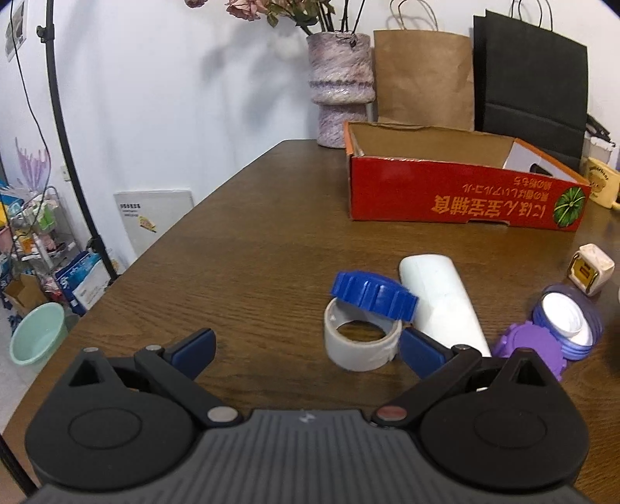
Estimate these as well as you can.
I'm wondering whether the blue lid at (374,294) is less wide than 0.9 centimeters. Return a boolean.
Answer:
false
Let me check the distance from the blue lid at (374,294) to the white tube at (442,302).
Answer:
5.7 centimeters
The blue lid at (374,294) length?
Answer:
5.0 centimeters
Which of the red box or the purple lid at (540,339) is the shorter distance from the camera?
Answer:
the purple lid
